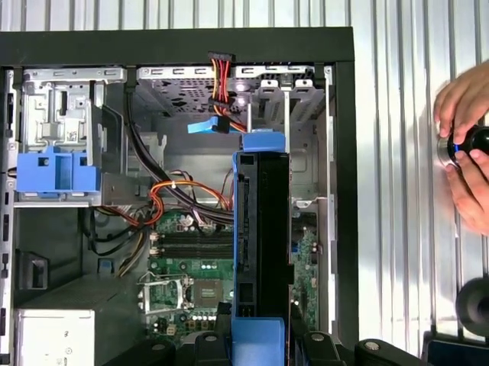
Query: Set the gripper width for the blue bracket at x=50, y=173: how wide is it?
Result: 1.9 inches
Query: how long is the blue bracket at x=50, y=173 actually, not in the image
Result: 3.3 inches
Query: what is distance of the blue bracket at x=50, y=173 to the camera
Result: 11.6 inches
